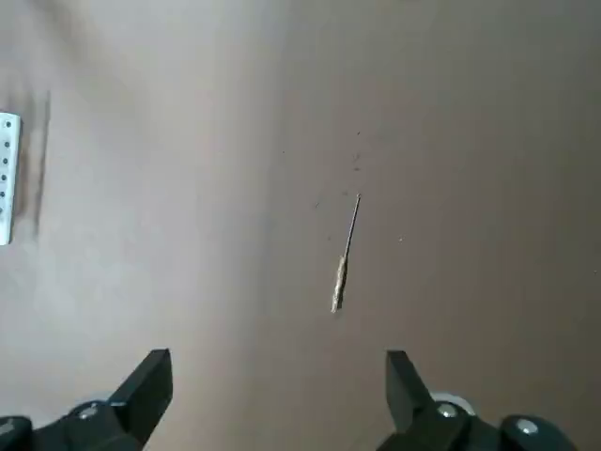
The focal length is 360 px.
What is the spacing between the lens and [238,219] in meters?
0.59

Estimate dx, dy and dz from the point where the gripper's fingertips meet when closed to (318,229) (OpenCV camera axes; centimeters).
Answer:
(3.6, -5.0, 43.5)

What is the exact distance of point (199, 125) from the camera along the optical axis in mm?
586

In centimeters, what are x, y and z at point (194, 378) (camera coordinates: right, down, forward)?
(-18.2, 25.8, 61.7)

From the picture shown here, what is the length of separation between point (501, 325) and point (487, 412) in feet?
0.49

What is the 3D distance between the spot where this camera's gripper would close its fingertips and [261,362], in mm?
489

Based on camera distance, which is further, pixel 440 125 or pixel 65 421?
pixel 440 125

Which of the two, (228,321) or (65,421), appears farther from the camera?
(228,321)

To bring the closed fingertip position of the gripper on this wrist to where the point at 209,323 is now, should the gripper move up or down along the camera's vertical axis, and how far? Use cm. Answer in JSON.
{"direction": "down", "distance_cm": 10.7}

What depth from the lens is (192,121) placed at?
586mm

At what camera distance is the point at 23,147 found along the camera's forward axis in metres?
0.60

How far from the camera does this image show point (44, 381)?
2.064 feet

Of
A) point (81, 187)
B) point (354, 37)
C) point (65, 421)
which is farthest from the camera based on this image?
point (81, 187)

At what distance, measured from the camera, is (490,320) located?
0.59 metres

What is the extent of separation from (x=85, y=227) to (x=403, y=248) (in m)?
0.53

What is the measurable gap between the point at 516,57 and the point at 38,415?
992mm

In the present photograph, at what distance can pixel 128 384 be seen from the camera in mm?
111

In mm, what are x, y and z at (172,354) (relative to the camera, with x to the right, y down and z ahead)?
(-220, 217, 615)

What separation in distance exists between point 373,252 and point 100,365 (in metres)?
0.51

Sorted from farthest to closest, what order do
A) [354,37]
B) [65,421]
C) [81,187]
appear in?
[81,187], [354,37], [65,421]

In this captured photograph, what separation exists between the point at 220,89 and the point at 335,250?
1.042 ft

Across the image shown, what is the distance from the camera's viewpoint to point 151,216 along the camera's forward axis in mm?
600

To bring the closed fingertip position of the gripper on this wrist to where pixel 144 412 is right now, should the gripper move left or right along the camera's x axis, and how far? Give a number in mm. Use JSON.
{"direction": "left", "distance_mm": 42}

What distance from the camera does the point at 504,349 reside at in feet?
1.93

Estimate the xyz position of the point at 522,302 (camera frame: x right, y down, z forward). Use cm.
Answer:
(35.6, 12.1, 58.2)

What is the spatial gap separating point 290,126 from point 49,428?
20.88 inches
